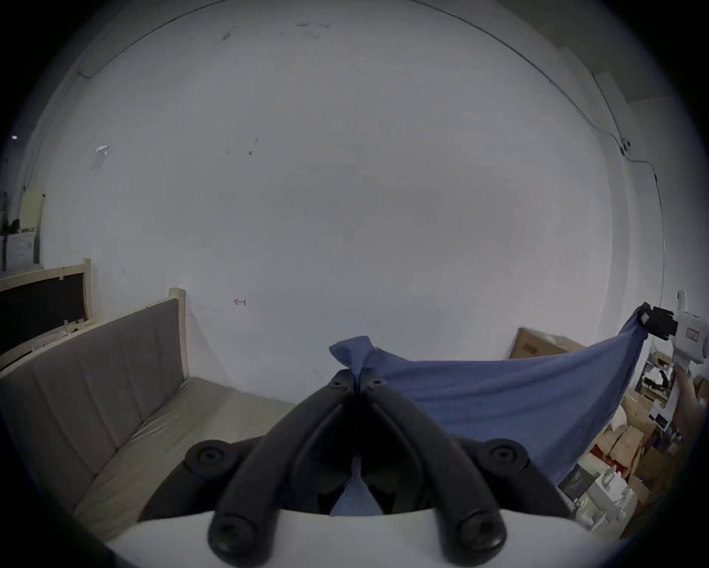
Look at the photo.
Looking at this photo, what's the depth of pixel 324,172? Answer in inches. Digits only.

25.8

Looking at this photo, what's the depth of pixel 339,306? Answer in inches. Digits only.

28.6

Looking at this photo, what's the depth of pixel 395,266? Answer in inches. Digits only.

28.6

